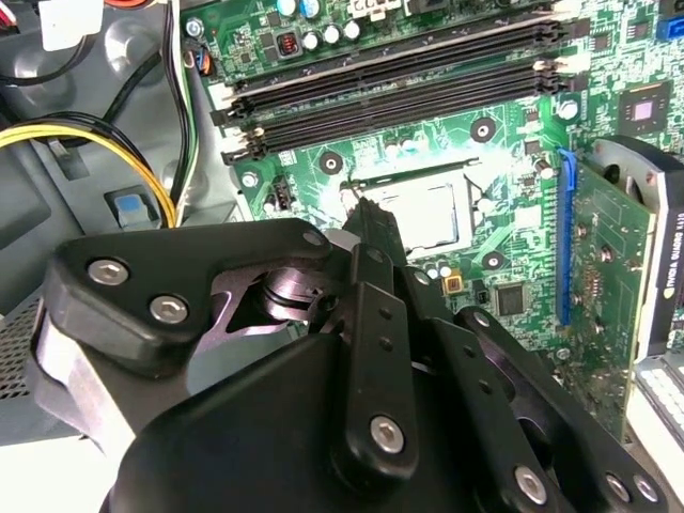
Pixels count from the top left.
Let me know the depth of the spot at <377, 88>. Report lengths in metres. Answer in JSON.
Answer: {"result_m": 0.195}
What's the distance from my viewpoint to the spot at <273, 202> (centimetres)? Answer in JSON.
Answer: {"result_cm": 22.8}
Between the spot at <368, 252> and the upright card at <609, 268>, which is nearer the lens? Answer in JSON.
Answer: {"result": "spot at <368, 252>"}
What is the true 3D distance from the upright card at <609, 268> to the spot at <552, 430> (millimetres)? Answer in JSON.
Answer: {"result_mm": 113}
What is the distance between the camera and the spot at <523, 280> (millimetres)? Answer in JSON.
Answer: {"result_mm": 246}
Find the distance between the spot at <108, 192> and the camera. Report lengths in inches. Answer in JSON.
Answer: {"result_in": 9.5}
